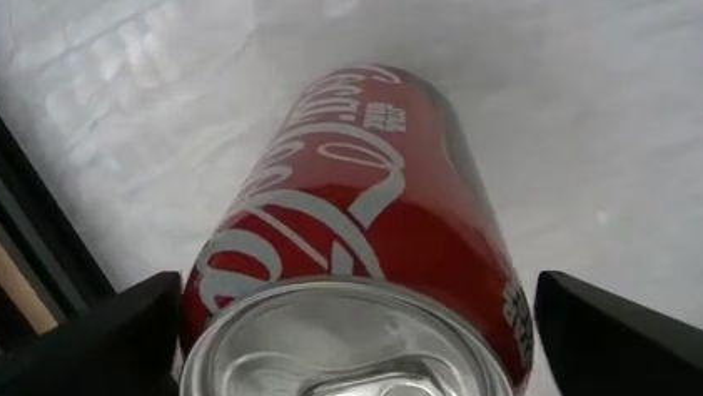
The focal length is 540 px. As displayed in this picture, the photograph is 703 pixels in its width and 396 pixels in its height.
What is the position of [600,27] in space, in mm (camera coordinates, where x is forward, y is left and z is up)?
(176, -78, 53)

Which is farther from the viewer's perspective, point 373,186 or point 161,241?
point 161,241

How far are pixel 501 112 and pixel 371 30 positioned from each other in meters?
0.053

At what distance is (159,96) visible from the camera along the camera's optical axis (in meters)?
0.193

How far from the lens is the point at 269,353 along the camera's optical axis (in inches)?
3.26

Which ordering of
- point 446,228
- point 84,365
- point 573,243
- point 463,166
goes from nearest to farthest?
1. point 84,365
2. point 446,228
3. point 463,166
4. point 573,243

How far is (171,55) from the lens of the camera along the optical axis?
0.187 metres

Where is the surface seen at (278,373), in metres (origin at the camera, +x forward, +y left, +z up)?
(0.084, 0.012, -0.028)

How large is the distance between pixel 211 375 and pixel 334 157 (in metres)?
0.044

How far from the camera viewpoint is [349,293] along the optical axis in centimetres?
7.8

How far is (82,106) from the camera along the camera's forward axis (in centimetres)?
19.6

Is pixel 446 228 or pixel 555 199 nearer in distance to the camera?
pixel 446 228

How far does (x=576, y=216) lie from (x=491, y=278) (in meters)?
0.132

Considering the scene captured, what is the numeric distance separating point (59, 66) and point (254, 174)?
0.125 meters

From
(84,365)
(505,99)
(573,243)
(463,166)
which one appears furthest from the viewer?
(573,243)

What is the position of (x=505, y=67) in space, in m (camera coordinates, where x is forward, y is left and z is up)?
(0.183, -0.050, 0.043)

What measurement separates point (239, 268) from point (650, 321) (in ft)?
0.205

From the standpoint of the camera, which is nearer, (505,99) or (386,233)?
(386,233)

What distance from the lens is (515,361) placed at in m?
0.085

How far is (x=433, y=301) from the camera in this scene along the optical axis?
7.7cm

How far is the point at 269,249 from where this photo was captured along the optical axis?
0.271 feet

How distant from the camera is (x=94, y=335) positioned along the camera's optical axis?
0.239ft

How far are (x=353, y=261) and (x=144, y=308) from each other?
0.116 ft
